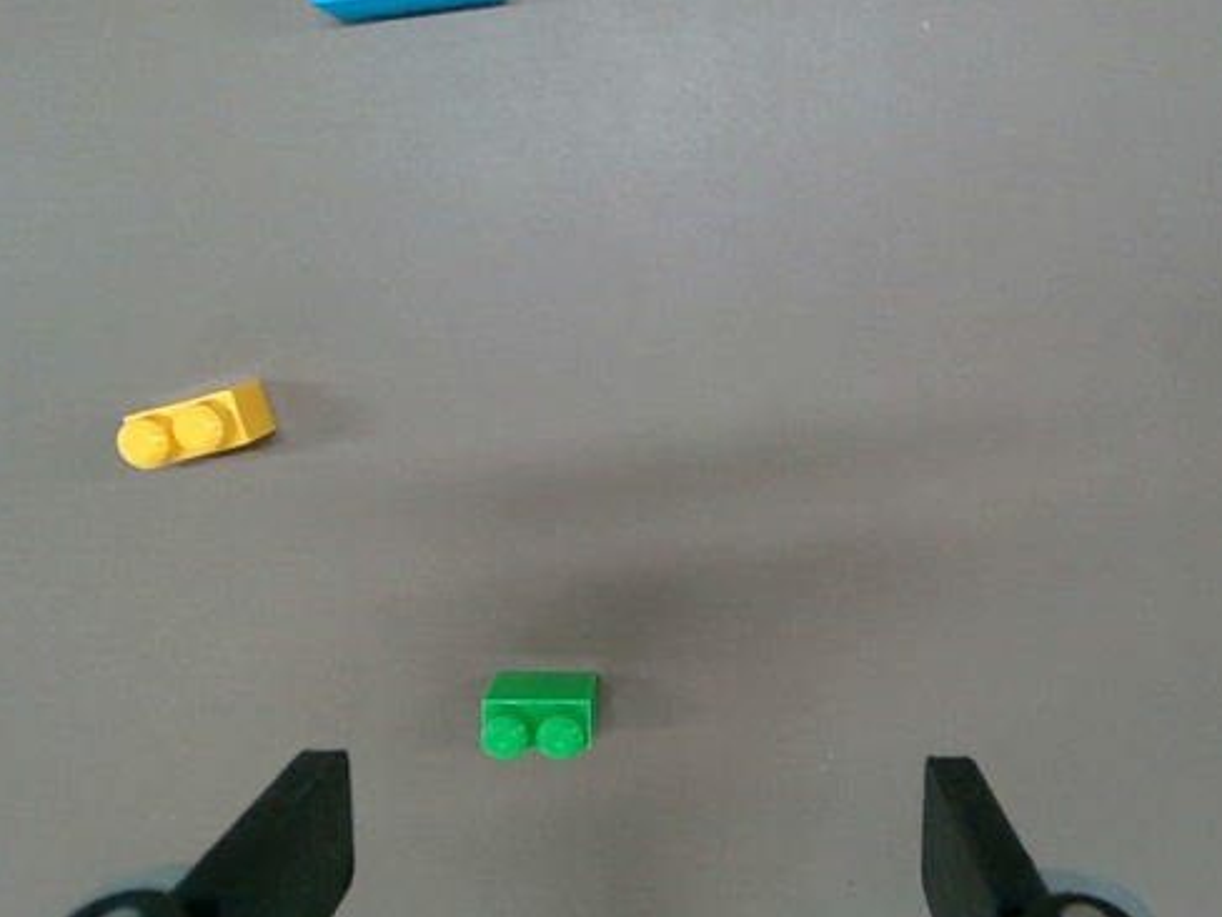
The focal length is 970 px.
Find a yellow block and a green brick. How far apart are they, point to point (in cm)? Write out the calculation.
Yellow block: pixel (221, 422), depth ≈ 51.8 cm
Green brick: pixel (542, 712), depth ≈ 55.5 cm
Difference across the image ≈ 23.5 cm
Depth difference = 55.5 − 51.8 = 3.7 cm
Straight-line distance = √(difference across the image² + depth difference²) = √(23.5² + 3.7²) = 23.8 cm
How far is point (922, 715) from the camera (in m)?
0.608
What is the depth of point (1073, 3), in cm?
53.2
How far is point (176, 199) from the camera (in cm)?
54.0
